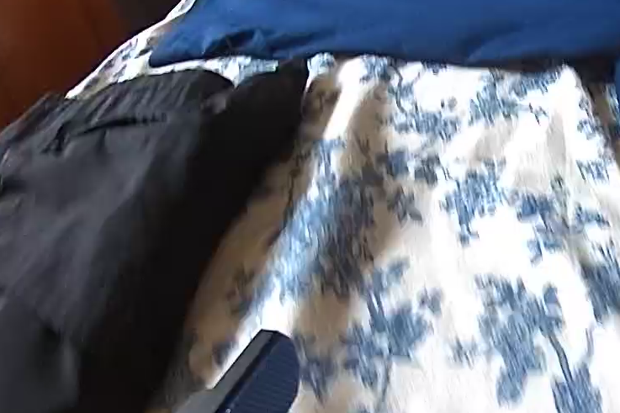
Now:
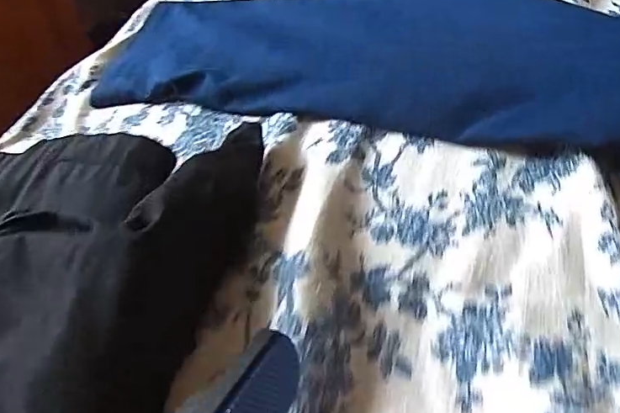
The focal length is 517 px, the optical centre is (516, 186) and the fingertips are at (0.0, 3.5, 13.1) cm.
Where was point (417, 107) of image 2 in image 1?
[431, 41]
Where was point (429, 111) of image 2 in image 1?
[441, 43]
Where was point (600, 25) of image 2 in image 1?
out of view
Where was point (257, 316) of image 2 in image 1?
[298, 187]
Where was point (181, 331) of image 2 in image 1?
[234, 200]
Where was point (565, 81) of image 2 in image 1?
[552, 14]
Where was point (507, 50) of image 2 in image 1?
out of view
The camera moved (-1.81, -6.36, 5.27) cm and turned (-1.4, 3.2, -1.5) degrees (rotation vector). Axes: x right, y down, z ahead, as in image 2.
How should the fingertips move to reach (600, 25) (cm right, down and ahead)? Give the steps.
In image 1: out of view, so can't triangulate
Depth ~ 28.9 cm
Right of the camera ~ 4.9 cm
Down from the camera ~ -9.4 cm
From the fingertips = (right, down, depth) - fingertips = (4.9, -9.4, 28.9) - (0.0, 3.5, 13.1) = (4.9, -12.9, 15.8) cm
Between the fingers? no
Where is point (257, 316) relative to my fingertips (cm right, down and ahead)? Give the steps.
In image 1: (298, 187)
Lens distortion: too large to triangulate
Depth ~ 18.9 cm
Right of the camera ~ -10.7 cm
Down from the camera ~ 5.4 cm
From the fingertips = (right, down, depth) - fingertips = (-10.7, 5.4, 18.9) - (0.0, 3.5, 13.1) = (-10.7, 1.9, 5.8) cm
Between the fingers? no
